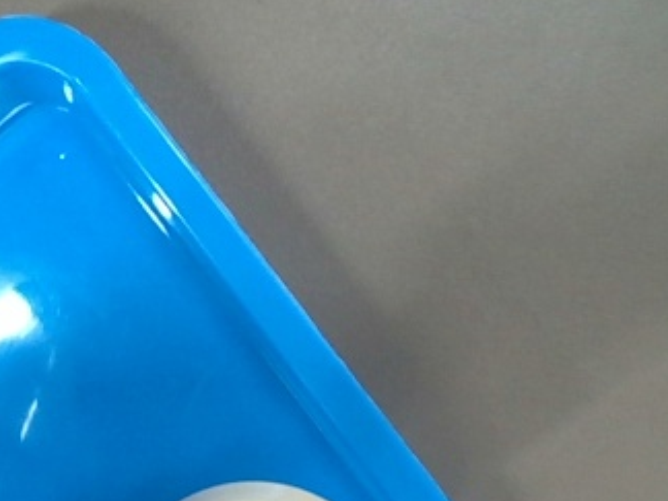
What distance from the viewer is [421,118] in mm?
271

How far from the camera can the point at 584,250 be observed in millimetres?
276

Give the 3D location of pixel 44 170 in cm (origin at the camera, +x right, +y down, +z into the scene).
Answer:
(-9.9, -2.7, 26.9)

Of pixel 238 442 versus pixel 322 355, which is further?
pixel 238 442

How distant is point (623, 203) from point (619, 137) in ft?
0.072

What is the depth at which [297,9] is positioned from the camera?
0.267m

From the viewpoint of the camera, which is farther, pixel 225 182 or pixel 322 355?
pixel 225 182

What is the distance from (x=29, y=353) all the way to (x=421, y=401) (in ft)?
0.456

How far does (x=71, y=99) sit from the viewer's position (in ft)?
0.839

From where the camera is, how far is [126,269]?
0.273m

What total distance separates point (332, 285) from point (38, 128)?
11.3cm

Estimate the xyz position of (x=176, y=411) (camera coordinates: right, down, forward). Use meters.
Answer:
(-0.056, 0.057, 0.278)

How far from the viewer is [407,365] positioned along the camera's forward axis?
0.917 feet

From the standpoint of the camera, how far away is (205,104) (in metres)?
0.270

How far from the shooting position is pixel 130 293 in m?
0.273

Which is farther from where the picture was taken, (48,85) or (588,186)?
(588,186)

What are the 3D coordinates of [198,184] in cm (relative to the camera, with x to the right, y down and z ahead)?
(-4.1, -2.0, 24.1)

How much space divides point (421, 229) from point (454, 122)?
0.122ft

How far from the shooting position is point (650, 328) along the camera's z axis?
0.914 feet

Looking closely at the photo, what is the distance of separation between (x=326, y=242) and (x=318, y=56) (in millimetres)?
62

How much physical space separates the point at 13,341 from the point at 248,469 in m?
0.095
